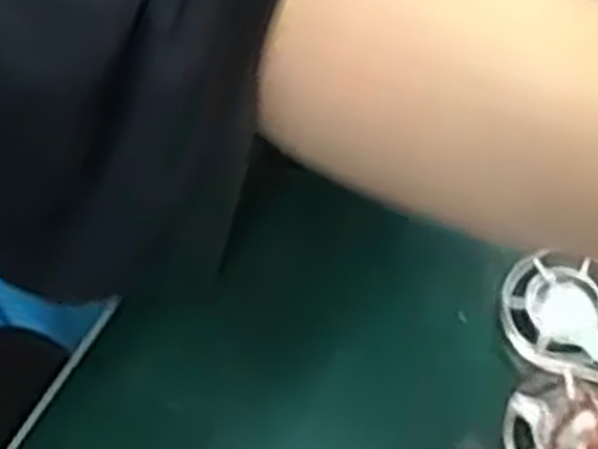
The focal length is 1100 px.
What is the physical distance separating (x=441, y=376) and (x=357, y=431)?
30 millimetres

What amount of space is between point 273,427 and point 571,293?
0.10 meters

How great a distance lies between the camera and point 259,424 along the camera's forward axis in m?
0.34

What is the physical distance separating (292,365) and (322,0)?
0.12 metres

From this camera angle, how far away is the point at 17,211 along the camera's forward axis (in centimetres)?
29.1

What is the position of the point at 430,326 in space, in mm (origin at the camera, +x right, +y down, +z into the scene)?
(42, 32, 349)

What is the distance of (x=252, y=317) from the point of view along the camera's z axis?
1.142ft

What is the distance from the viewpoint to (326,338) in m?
0.35

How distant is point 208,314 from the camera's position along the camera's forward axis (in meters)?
0.35

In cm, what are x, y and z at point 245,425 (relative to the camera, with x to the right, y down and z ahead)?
(-1.5, 6.0, 34.4)

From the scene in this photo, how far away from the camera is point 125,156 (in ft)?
0.92

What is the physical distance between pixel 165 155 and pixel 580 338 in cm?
13.9

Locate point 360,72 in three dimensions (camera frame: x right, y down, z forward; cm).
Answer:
(1.5, -3.8, 27.4)

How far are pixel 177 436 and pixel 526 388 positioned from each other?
104mm

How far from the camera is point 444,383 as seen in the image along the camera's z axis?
34.5 centimetres

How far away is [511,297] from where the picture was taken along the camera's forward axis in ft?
1.12

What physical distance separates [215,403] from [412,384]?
59mm

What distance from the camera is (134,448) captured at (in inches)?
13.41
